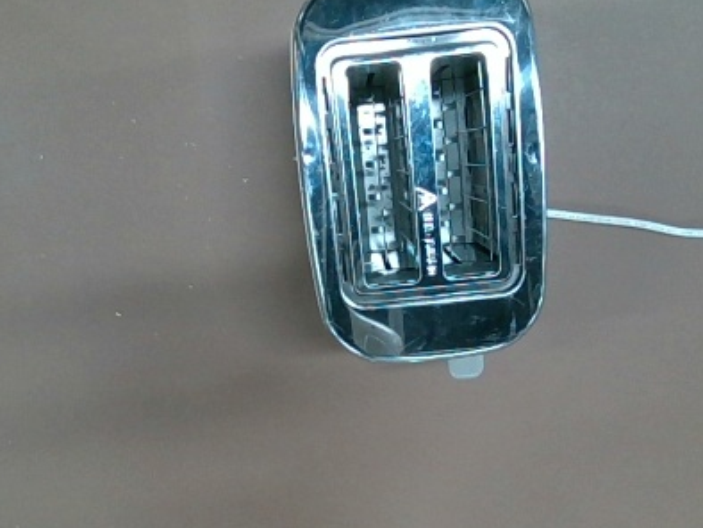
Operator: Is the toaster seen at 418,154 or is pixel 236,352 the farther one from the camera?
Robot: Checking the toaster seen at 418,154 against pixel 236,352, the farther from the camera turns out to be pixel 236,352.
Operator: Is pixel 427,9 or is pixel 82,384 the farther one from the camera?
Robot: Checking pixel 427,9 against pixel 82,384, the farther from the camera turns out to be pixel 82,384.
Operator: Is pixel 496,325 or is pixel 529,495 the farther one from the camera?
Robot: Checking pixel 496,325 against pixel 529,495, the farther from the camera turns out to be pixel 529,495.
Operator: What's the distance from my viewpoint to pixel 621,220 in mm?
Robot: The camera is separated from pixel 621,220 by 621 millimeters.
Operator: Can you tell if pixel 668,24 is more than 1000 millimeters away from the camera?
Robot: No
Operator: Please estimate how far pixel 236,352 lies from the toaster seen at 418,154. [mm]
Robot: The straight-line distance between pixel 236,352 and the toaster seen at 418,154 is 293 millimeters.
Operator: Work out how far pixel 668,24 is from pixel 82,384. [mm]
Robot: As the crow flies, pixel 668,24 to pixel 82,384 is 614 millimeters.
